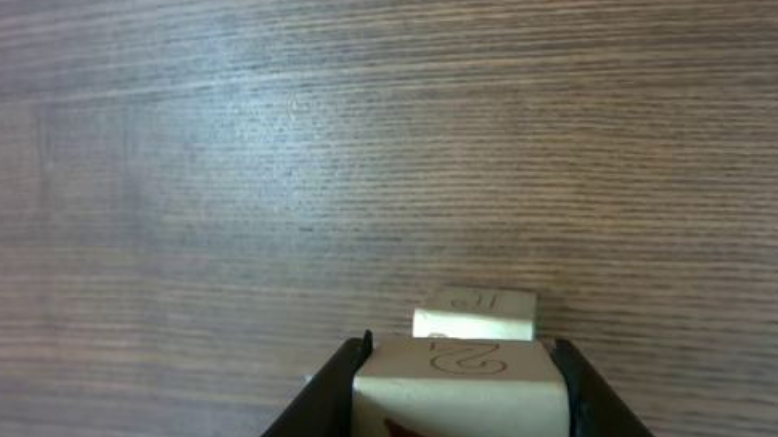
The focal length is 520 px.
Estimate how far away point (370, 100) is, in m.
0.165
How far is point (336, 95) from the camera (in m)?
0.167
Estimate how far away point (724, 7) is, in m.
0.146
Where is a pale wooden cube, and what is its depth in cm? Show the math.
Location: (468, 312)
Edge pixels: (415, 311), (534, 315)
Size in pixels = √((534 − 415)² + (315 − 311)²) = 119 px
Physical size ≈ 3.1 cm
Distance = focal length × physical size ÷ size in pixels = 520 × 3.1 ÷ 119 = 13.5 cm
